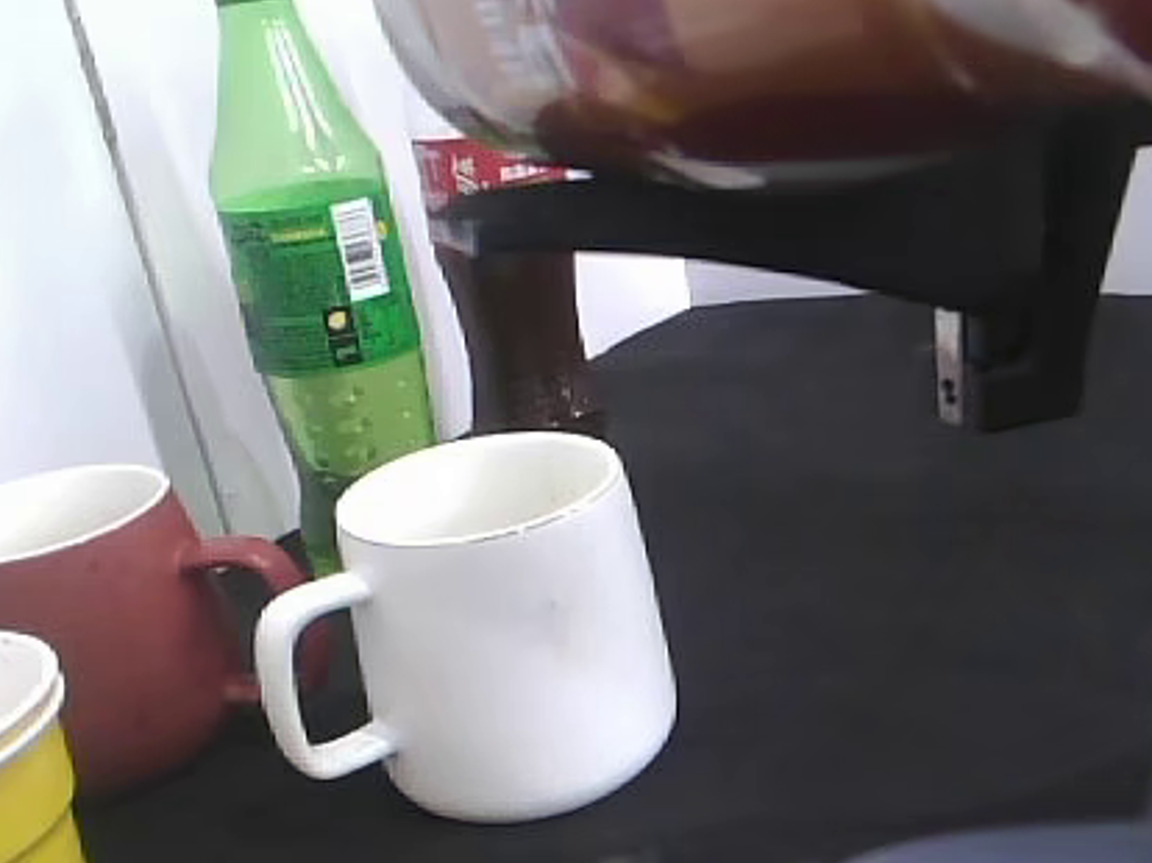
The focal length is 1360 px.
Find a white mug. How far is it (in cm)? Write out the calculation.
Location: (502, 630)
Edges: (260, 677), (656, 598)
Size in pixels = sqrt((656 - 260)**2 + (677 - 598)**2) = 404 px
True size ~ 11.1 cm
Depth = focal length * true size / size in pixels = 1360 * 11.1 / 404 = 37.4 cm
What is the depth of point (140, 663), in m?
0.412
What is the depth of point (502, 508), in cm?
42.2
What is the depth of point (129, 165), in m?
0.534
